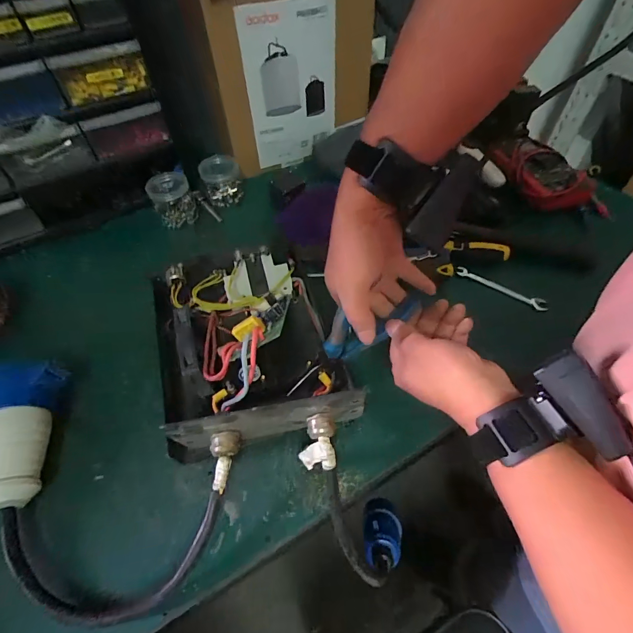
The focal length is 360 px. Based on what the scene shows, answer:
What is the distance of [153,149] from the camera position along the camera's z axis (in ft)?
1.933

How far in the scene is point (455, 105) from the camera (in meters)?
0.245

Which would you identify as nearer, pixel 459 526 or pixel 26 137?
pixel 26 137

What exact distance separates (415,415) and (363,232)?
0.708 feet

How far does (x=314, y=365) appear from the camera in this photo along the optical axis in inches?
13.86

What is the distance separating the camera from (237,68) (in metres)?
0.551

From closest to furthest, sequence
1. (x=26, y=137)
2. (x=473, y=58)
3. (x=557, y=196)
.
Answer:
(x=473, y=58) → (x=26, y=137) → (x=557, y=196)

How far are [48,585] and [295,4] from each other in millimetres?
719

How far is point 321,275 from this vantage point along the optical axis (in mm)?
510

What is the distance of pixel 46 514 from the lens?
1.098ft

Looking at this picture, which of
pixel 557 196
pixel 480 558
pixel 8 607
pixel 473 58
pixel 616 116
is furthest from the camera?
pixel 616 116

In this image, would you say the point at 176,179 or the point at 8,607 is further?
the point at 176,179

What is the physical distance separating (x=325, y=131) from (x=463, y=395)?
57.2 centimetres

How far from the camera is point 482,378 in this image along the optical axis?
27.1 cm

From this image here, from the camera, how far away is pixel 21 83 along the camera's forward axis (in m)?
0.450

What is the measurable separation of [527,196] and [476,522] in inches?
34.74

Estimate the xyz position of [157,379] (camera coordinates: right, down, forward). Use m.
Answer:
(-0.187, 0.074, 0.426)

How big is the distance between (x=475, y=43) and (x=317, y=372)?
10.92 inches

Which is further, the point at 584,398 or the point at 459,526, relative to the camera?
the point at 459,526

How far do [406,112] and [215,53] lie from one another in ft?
1.390

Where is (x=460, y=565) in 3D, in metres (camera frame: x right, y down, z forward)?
(0.371, 0.639, 0.927)

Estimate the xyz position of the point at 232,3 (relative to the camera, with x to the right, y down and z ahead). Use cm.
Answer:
(-11.2, -41.6, 48.0)

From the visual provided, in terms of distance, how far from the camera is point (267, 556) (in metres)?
0.321
